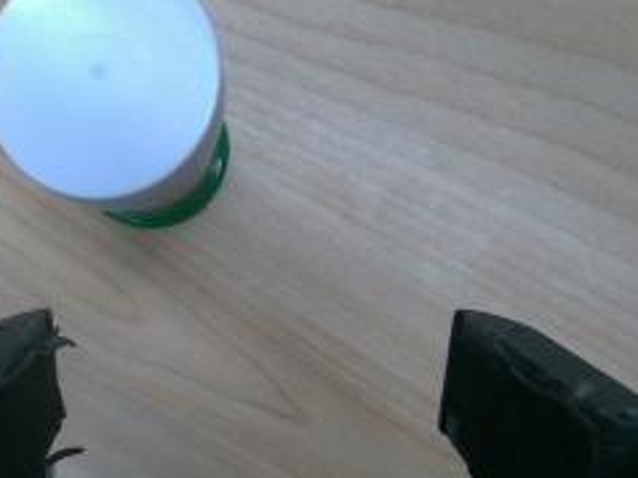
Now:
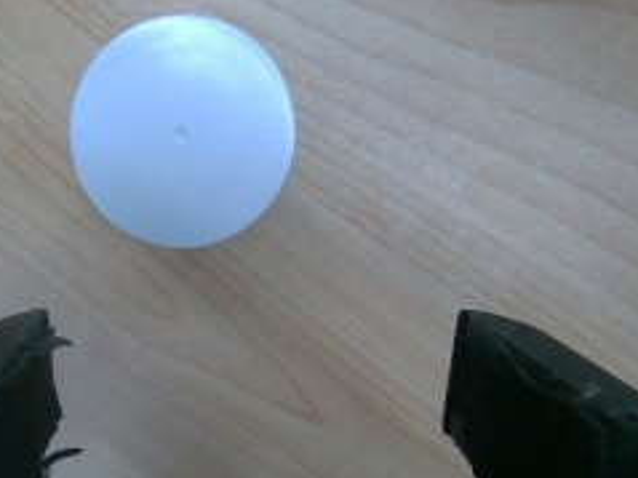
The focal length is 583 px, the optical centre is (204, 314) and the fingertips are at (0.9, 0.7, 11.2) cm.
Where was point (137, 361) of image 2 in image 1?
[100, 370]
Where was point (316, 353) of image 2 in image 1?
[292, 345]
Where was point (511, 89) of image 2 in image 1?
[464, 49]
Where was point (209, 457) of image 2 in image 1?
[186, 472]
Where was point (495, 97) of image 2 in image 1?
[448, 59]
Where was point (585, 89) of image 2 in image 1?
[542, 42]
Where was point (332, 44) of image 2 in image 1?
[274, 21]
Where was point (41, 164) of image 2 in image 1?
out of view
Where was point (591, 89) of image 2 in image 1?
[547, 41]
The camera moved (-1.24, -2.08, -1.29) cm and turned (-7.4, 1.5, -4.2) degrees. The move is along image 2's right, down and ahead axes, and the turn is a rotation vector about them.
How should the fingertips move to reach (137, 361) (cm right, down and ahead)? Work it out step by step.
Match in image 1: (100, 370)
Lens distortion: small
With the camera's turn undone = (100, 370) rotated by (7.4, -1.5, 4.2) degrees = (83, 286)
Parallax in y = 286 - 361 = -75 px
Pixels from centre = 286 - 314 = -28 px
Depth = (focal length * move down - pixels from centre * move ahead) / parallax = (583 * (-2.08) - (-28) * (-1.29)) / (-75) = (-1212.64 - 36.12) / (-75) = -1248.76 / (-75) = 16.7 cm
Right of the camera = (x - centre x) * depth / focal length = (137 - 204) * 16.7 / 583 = -1.9 cm
Down from the camera = (y - centre y) * depth / focal length = (361 - 314) * 16.7 / 583 = 1.3 cm
Offset = (right, down, depth) - fingertips = (-1.9, 1.3, 16.7) - (0.9, 0.7, 11.2) = (-2.8, 0.6, 5.5) cm
Between the fingers? no
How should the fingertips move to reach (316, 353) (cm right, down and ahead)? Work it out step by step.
Match in image 1: (292, 345)
Lens distortion: small
With the camera's turn undone = (292, 345) rotated by (7.4, -1.5, 4.2) degrees = (277, 275)
Parallax in y = 275 - 353 = -78 px
Pixels from centre = 275 - 314 = -39 px
Depth = (focal length * move down - pixels from centre * move ahead) / parallax = (583 * (-2.08) - (-39) * (-1.29)) / (-78) = (-1212.64 - 50.31) / (-78) = -1262.95 / (-78) = 16.2 cm
Right of the camera = (x - centre x) * depth / focal length = (316 - 204) * 16.2 / 583 = 3.1 cm
Down from the camera = (y - centre y) * depth / focal length = (353 - 314) * 16.2 / 583 = 1.1 cm
Offset = (right, down, depth) - fingertips = (3.1, 1.1, 16.2) - (0.9, 0.7, 11.2) = (2.2, 0.4, 5.0) cm
Between the fingers? no
